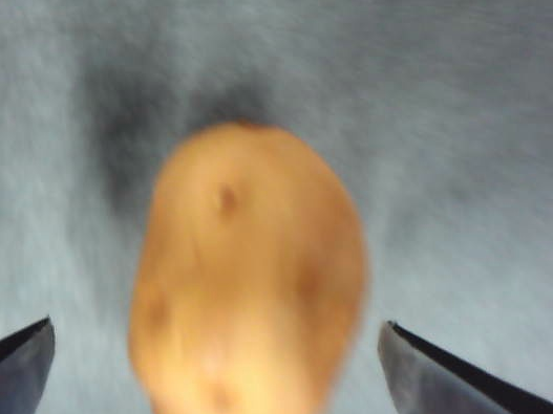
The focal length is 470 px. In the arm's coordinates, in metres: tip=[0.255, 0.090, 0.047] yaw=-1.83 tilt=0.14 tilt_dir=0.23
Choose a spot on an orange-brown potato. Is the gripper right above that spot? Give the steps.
Orange-brown potato: at (251, 282)
Spot straight below the gripper: (225, 330)
Gap right in the picture ≈ 0.007 m
Gap up in the picture ≈ 0.021 m
Picture right, in the arm's axes = (cos(yaw), sin(yaw)) = (cos(-1.83), sin(-1.83)) = (-0.256, -0.967)
Picture up, in the arm's axes = (-sin(yaw), cos(yaw)) = (0.967, -0.256)
Move = gap right × picture right + gap up × picture up = 0.007 × (-0.256, -0.967) + 0.021 × (0.967, -0.256) = (0.019, -0.012) m
Target = tip + move = (0.255, 0.090) + (0.019, -0.012) = (0.274, 0.078) m
Length of the move = √(0.019² + (-0.012)²) = 0.022 m
Lined up (within 0.02 m)? 0.022 ≥ 0.02, so no
